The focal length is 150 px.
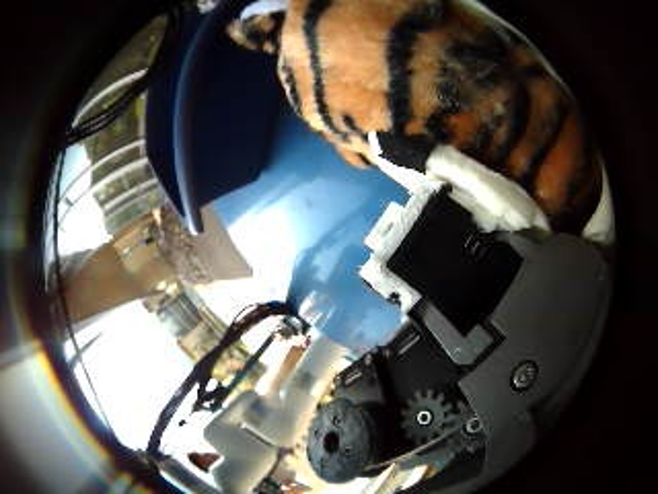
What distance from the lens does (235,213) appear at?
0.788 feet

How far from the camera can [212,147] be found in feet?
0.29

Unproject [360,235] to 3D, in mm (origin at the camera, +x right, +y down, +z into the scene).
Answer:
(32, -7, 150)

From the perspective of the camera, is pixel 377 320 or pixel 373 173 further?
pixel 377 320

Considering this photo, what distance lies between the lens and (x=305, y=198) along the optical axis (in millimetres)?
159

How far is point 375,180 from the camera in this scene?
0.386ft

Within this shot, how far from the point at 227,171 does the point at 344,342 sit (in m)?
0.36

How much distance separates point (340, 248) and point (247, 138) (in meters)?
0.14

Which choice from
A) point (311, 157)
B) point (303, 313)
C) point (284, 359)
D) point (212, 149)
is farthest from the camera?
point (284, 359)

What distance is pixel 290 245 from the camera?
210 millimetres

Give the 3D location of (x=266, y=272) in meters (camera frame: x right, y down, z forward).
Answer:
(-0.119, 0.057, 0.287)

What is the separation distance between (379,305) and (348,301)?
0.149 feet

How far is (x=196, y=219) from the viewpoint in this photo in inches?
4.00

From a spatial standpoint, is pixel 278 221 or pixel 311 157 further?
pixel 278 221

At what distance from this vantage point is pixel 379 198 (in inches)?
4.88

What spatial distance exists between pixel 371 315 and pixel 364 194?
6.72 inches

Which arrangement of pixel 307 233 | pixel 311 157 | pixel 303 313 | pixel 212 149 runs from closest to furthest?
1. pixel 212 149
2. pixel 311 157
3. pixel 307 233
4. pixel 303 313

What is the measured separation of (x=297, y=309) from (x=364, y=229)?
0.25 metres

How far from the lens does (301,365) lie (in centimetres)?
32.5

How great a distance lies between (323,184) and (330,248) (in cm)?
7.1

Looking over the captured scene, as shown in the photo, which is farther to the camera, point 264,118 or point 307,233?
point 307,233

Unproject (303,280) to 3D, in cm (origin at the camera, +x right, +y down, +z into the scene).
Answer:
(-3.9, 6.0, 24.1)

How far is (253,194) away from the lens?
0.637 feet
